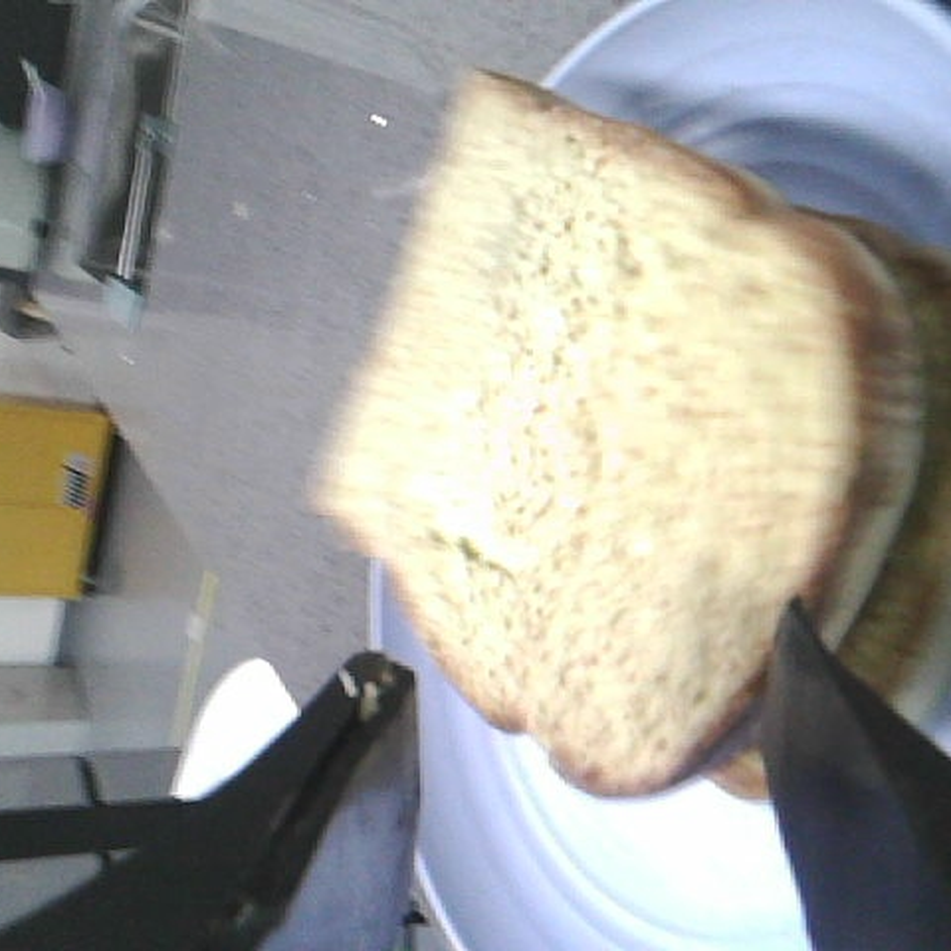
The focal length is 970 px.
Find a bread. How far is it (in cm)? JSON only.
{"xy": [631, 415], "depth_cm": 15.8}
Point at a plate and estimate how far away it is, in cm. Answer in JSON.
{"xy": [868, 107], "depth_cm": 17.3}
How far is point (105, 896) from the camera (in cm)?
6.8
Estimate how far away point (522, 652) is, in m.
0.171
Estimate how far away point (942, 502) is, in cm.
14.3
